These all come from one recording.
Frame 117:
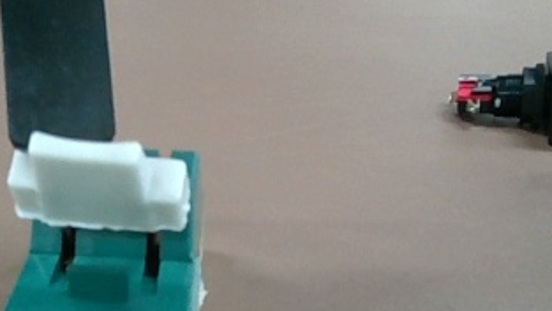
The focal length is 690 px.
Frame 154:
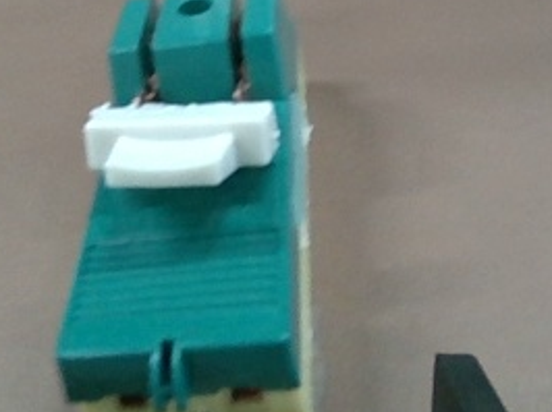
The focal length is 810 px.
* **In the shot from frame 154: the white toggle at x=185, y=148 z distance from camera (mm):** 166
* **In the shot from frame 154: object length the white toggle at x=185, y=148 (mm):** 42
